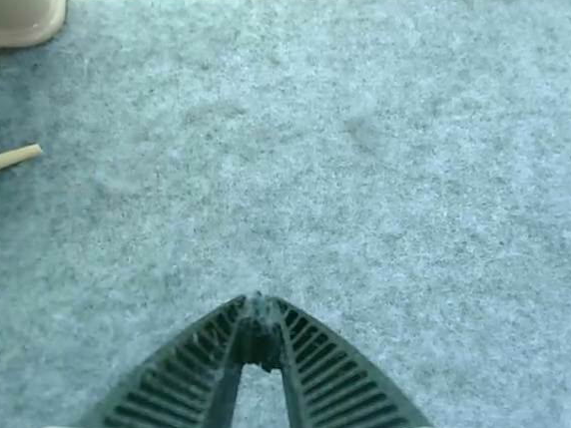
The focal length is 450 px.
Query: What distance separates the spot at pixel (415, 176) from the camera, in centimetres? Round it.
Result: Approximately 19 centimetres.
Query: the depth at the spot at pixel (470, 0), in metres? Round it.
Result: Approximately 0.24 metres.
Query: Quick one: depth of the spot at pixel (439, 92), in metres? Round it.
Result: The depth is 0.21 metres.
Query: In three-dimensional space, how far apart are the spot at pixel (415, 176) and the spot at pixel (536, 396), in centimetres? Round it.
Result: Somewhere around 9 centimetres.
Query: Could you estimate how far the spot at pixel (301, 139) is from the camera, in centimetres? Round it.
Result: The spot at pixel (301, 139) sits about 20 centimetres away.
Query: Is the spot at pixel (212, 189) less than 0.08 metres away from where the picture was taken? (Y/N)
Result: N.
